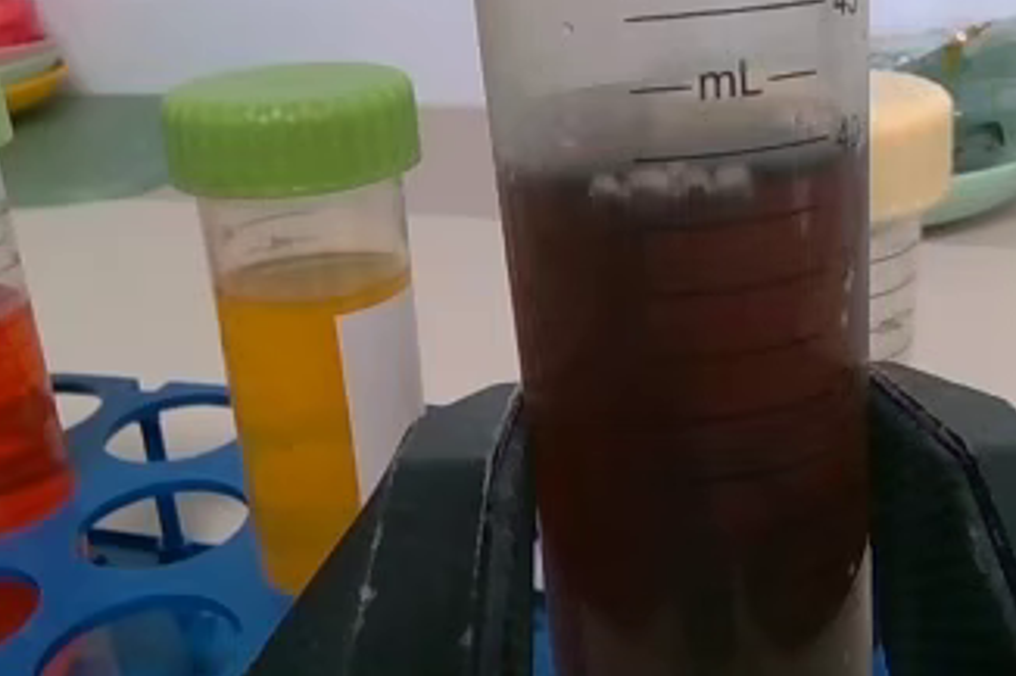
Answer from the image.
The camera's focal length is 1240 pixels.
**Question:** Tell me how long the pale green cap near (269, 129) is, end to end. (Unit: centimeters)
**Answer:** approx. 3.4 cm

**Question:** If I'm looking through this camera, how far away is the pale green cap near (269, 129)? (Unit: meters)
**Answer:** approx. 0.162 m

